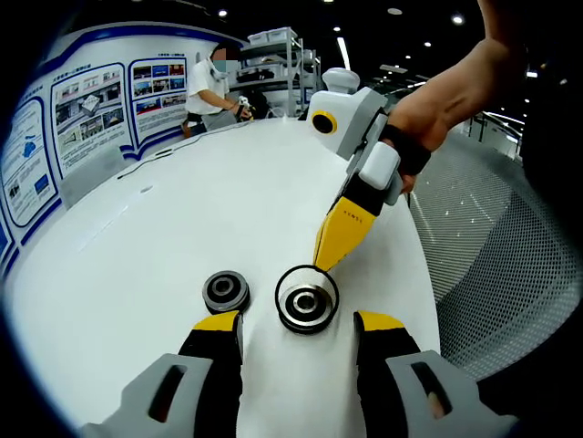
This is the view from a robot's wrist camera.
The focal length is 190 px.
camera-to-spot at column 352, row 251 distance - 0.210m
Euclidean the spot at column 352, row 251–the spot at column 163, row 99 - 2.684m
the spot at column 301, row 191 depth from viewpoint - 0.331m
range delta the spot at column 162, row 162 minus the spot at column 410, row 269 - 0.433m
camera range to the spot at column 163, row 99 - 1.590m
